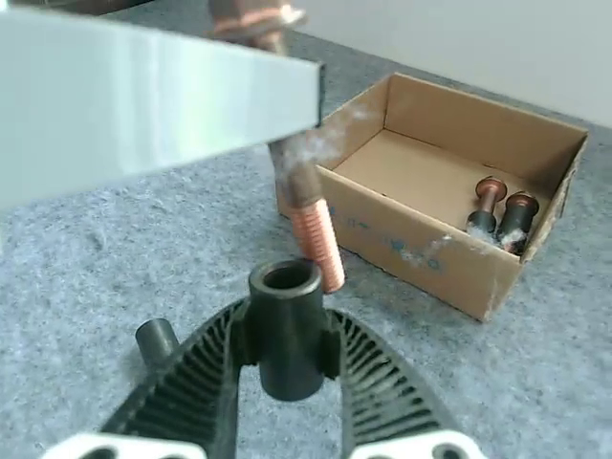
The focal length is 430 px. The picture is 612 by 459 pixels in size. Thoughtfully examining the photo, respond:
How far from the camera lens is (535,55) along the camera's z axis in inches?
15.88

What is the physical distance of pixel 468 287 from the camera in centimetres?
22.7

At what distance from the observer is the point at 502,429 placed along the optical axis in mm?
195

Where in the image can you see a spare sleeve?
[154, 340]

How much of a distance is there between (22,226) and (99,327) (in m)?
0.107

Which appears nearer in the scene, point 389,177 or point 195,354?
point 195,354

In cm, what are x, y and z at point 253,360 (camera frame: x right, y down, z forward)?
(-1.6, 3.4, 11.2)

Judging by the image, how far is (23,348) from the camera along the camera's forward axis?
0.221 meters

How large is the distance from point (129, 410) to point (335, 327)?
0.167 ft

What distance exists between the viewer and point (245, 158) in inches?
13.82

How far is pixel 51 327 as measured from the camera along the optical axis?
0.756ft

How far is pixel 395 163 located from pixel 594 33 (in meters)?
0.207

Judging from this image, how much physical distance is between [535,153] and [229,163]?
231mm

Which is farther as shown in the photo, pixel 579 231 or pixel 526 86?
pixel 526 86

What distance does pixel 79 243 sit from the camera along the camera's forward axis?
0.274 metres

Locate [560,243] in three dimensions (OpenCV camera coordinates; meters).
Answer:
(0.160, 0.009, 0.283)

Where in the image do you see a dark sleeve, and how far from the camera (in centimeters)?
[285,362], 10.8 centimeters

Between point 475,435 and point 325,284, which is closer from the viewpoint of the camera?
point 325,284

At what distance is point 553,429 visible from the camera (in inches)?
7.68
